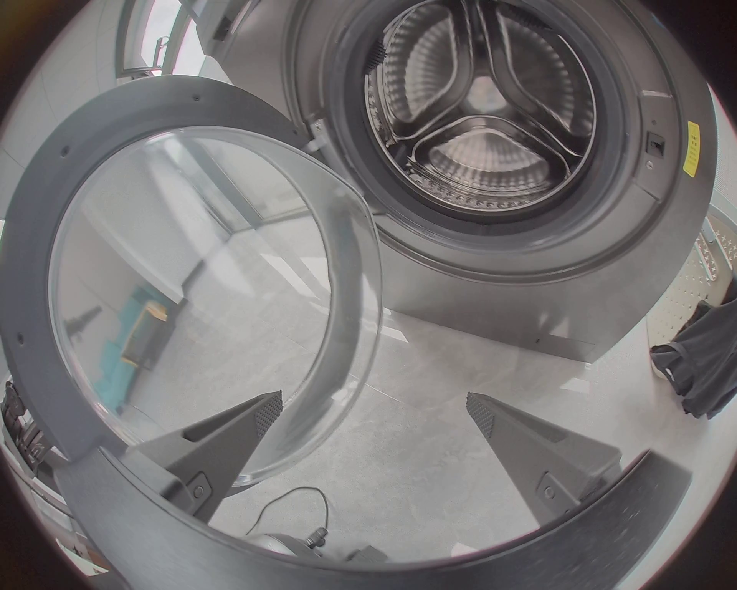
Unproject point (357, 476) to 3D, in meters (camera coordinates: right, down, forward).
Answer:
(-0.029, 0.443, 0.385)

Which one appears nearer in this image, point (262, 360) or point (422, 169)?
point (422, 169)

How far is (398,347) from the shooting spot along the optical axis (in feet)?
1.845

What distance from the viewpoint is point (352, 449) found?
43.2 cm

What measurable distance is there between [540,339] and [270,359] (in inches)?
35.25

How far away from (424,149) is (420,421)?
26.52 inches

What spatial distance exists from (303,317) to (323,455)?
1.743 feet

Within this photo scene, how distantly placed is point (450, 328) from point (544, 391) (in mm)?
284

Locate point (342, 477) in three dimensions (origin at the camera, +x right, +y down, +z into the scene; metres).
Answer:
(-0.065, 0.461, 0.393)

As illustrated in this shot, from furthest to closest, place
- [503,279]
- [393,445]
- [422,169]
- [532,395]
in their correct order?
[422,169] → [393,445] → [532,395] → [503,279]

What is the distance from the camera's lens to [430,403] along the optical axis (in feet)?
1.420

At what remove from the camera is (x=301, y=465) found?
0.446 meters

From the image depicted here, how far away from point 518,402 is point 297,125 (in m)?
0.658

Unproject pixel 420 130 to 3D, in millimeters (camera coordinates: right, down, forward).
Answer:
(127, -403, 397)

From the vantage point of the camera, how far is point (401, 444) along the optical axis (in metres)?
0.400

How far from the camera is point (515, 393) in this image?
14.07 inches

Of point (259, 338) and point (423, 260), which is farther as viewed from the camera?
point (259, 338)

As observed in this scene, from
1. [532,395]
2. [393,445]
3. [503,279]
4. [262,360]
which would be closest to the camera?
[503,279]

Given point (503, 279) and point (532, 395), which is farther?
point (532, 395)

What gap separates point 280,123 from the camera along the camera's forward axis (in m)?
0.198

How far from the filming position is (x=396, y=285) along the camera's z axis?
1.570ft

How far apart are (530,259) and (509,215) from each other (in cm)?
7.2

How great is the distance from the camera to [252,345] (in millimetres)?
856
